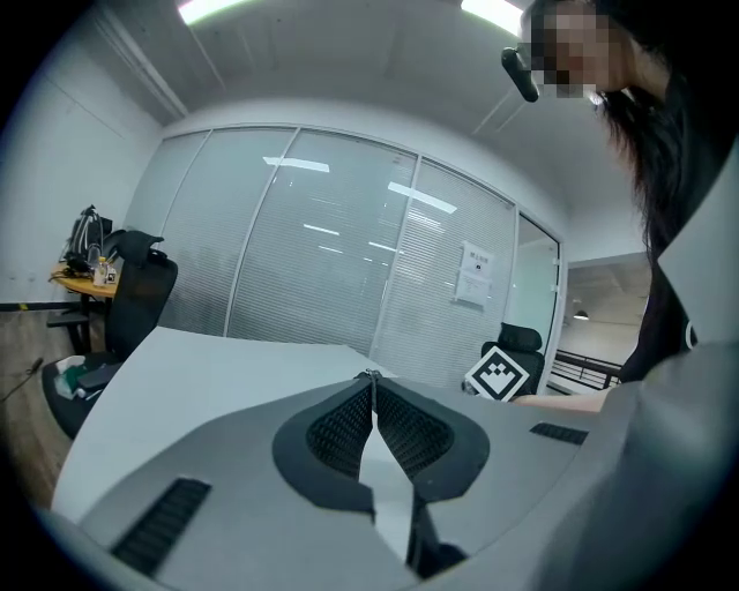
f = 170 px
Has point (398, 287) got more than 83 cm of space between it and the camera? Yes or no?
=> yes
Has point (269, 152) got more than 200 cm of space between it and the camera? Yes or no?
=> no
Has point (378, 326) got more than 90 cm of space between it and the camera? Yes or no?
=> yes
